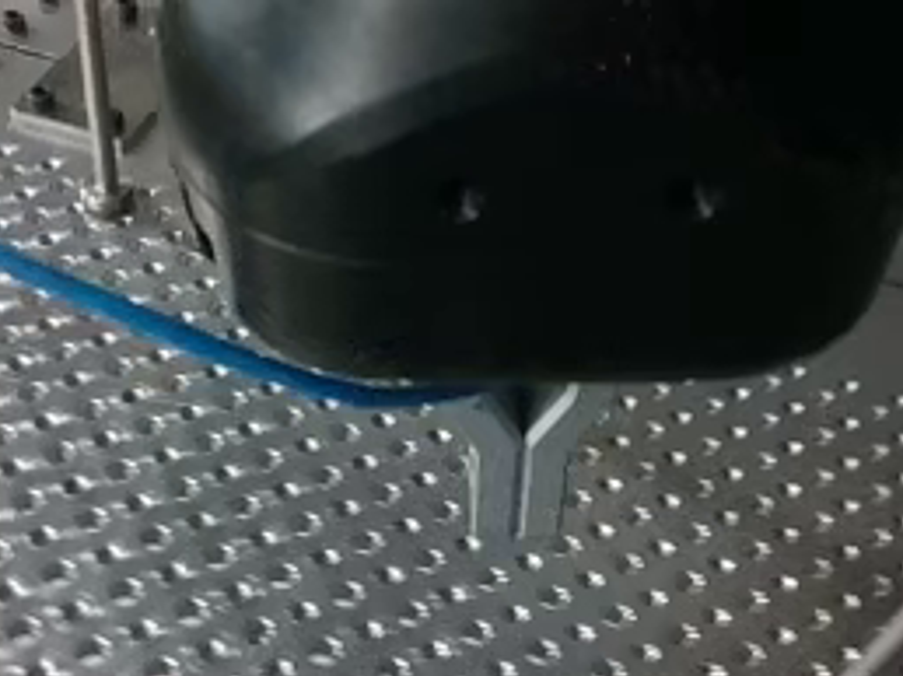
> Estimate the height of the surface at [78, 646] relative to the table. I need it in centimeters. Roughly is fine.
Its height is 0 cm.
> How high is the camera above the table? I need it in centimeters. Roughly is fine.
It's 27 cm up.
